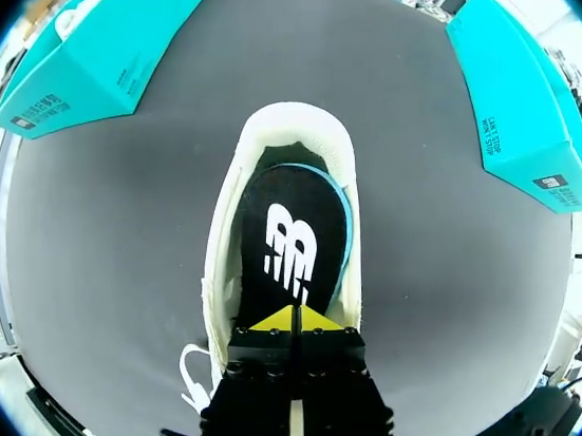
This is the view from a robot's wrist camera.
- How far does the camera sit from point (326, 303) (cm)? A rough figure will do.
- 10 cm
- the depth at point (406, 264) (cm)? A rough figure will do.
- 19 cm
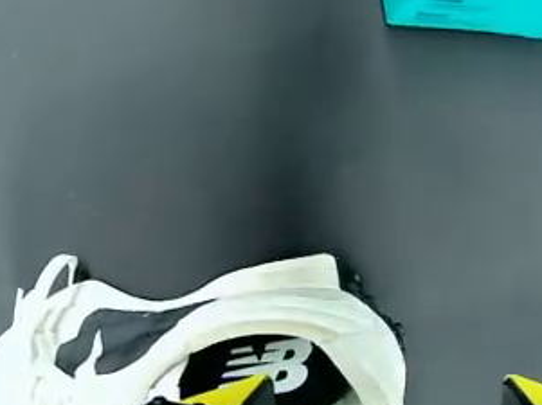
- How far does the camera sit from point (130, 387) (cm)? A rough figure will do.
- 13 cm
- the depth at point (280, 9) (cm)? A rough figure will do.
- 23 cm
